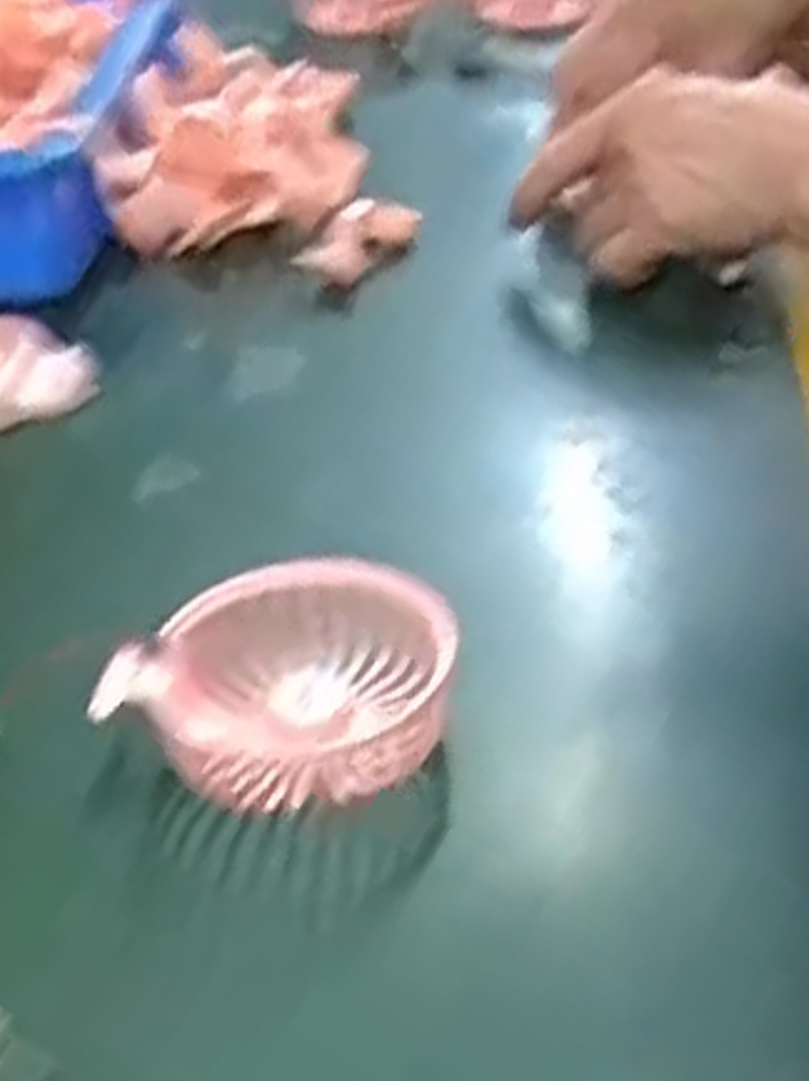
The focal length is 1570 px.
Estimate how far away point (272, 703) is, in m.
0.463
